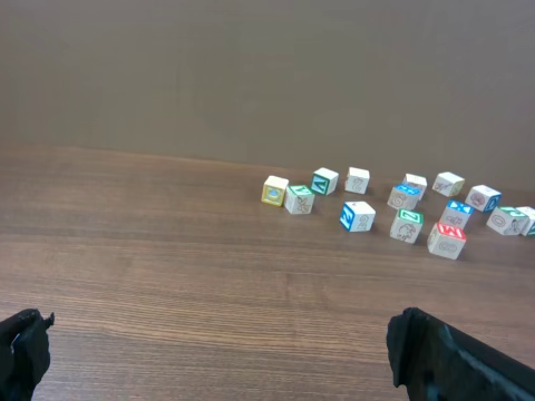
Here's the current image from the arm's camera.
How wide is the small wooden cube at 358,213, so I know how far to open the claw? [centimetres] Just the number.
4.1
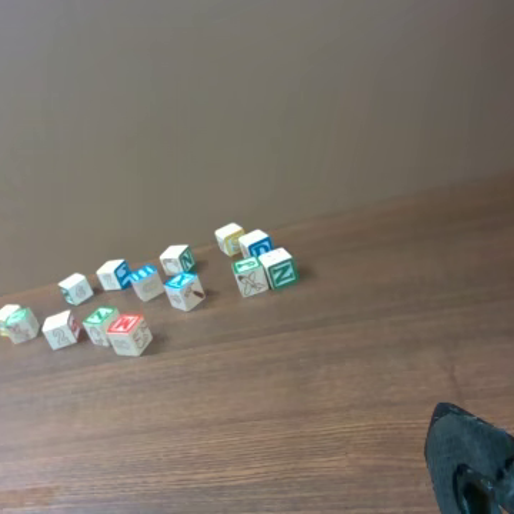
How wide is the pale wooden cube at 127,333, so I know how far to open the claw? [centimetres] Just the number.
4.1
